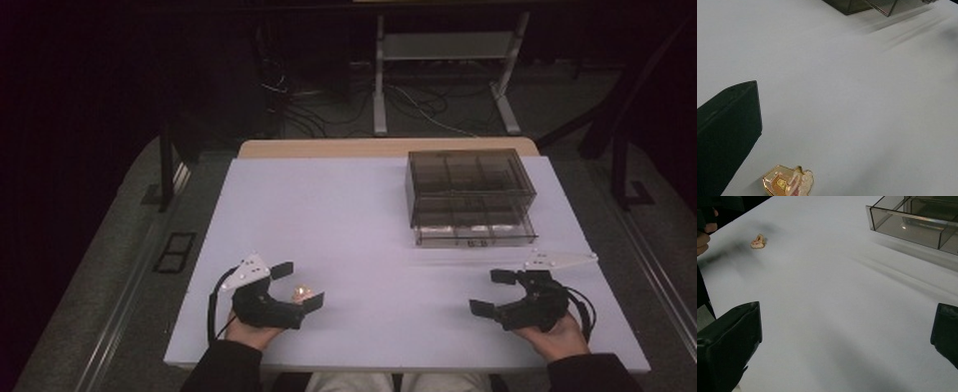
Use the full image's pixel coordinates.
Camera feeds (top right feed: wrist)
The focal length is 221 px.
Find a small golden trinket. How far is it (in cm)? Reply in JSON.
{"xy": [786, 181], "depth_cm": 13.8}
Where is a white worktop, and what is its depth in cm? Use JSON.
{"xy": [826, 68], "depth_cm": 24.4}
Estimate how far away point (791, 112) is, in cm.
19.0
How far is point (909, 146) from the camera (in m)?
0.195
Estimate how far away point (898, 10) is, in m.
0.313
